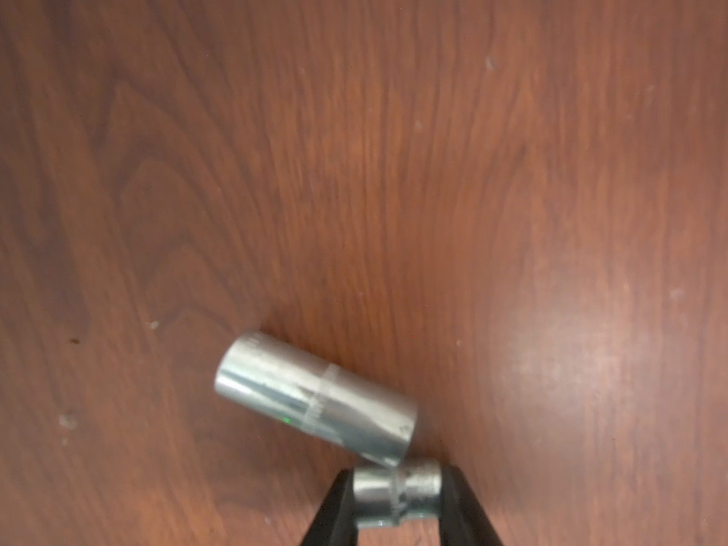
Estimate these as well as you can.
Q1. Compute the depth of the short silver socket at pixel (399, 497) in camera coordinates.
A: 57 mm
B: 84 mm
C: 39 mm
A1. B

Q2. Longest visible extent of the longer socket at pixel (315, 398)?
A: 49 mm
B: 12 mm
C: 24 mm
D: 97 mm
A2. A

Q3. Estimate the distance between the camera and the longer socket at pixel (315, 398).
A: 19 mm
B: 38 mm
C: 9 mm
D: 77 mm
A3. D

